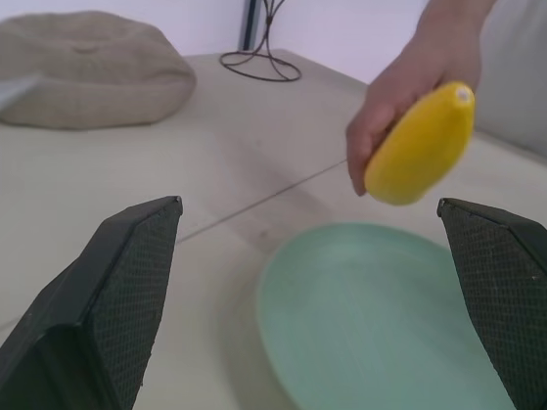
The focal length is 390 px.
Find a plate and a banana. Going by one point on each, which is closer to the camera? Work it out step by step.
Plate: pixel (384, 316), depth ≈ 26.4 cm
Banana: pixel (420, 145), depth ≈ 20.9 cm
Compare the depths: 20.9 < 26.4
Closer to the camera: banana
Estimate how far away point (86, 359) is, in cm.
5.8
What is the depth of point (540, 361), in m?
0.07
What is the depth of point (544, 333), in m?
0.06
